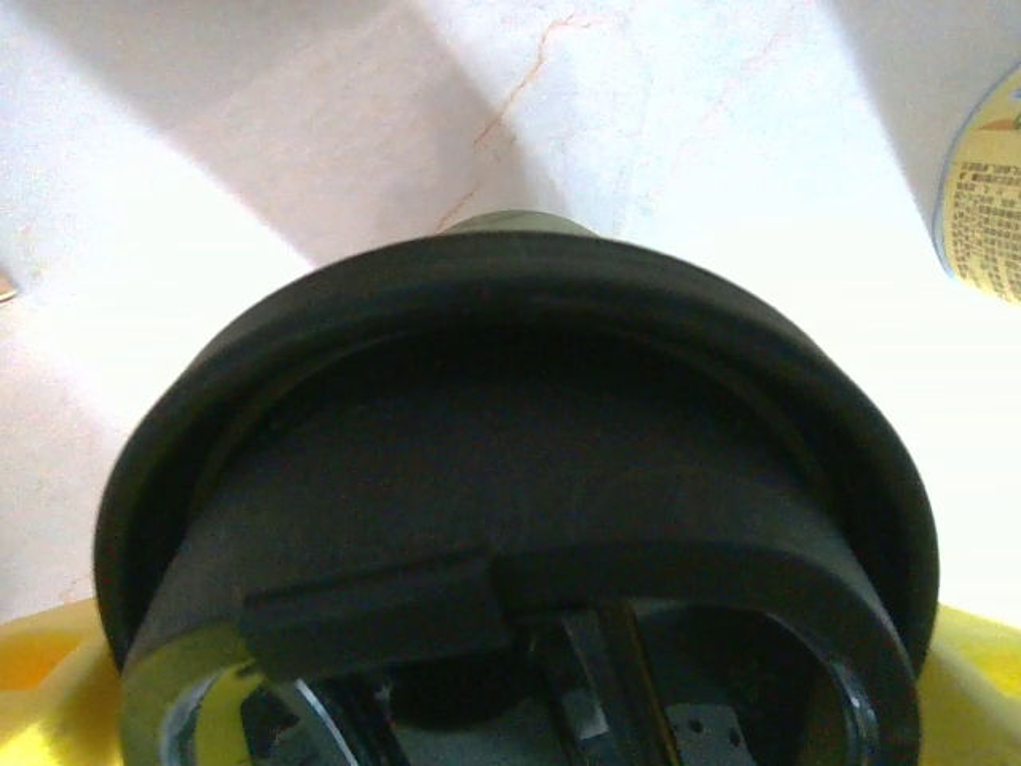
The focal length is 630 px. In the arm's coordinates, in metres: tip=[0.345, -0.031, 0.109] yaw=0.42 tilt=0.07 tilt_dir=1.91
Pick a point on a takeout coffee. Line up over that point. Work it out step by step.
Takeout coffee: at (511, 398)
Where the gripper would land: (516, 607)
Gap right in the picture ≈ -0.001 m
Gap up in the picture ≈ 0.042 m
Picture right, in the arm's axes = (cos(yaw), sin(yaw)) = (cos(0.42), sin(0.42)) = (0.913, 0.408)
Picture up, in the arm's axes = (-sin(yaw), cos(yaw)) = (-0.408, 0.913)
Move = gap right × picture right + gap up × picture up = -0.001 × (0.913, 0.408) + 0.042 × (-0.408, 0.913) = (-0.018, 0.038) m
New position = tip + move = (0.345, -0.031) + (-0.018, 0.038) = (0.327, 0.007) m
Length of the move = √((-0.018)² + 0.038²) = 0.042 m
Lined up before moving (within 0.02 m)? 0.042 ≥ 0.02, so no
